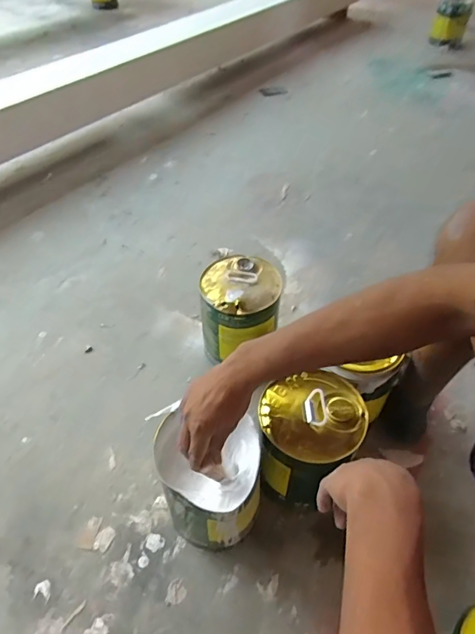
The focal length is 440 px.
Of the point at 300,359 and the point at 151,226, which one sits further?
the point at 151,226

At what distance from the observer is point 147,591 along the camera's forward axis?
2.313ft

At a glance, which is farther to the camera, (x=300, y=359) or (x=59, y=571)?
(x=59, y=571)

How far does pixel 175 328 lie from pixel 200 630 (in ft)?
1.99

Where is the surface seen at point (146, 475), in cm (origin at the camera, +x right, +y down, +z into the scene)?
(-16.9, 29.4, 82.2)

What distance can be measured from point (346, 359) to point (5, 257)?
3.497 feet

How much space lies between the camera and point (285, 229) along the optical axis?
4.475 ft

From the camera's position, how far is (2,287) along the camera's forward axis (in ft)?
3.77

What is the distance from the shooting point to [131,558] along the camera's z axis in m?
0.74

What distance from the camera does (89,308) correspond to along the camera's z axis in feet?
3.68

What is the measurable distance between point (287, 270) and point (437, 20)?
1.89 meters

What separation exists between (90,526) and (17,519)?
13.6cm

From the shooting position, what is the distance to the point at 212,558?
2.422 ft

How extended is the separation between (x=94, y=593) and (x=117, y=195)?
1.22 metres

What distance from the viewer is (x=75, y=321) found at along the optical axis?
1091 millimetres

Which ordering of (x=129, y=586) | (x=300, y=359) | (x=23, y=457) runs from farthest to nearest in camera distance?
(x=23, y=457) > (x=129, y=586) > (x=300, y=359)

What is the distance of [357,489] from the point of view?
1.174 ft

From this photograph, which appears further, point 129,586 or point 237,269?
point 237,269

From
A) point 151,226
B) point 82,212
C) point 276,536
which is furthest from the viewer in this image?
point 82,212

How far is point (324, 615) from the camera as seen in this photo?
68.4 cm

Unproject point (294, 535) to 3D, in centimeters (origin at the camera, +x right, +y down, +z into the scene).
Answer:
(10.0, 38.4, 78.0)

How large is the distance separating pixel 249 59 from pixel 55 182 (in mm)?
1140

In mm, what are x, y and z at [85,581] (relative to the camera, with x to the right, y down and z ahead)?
(-247, 430, 720)
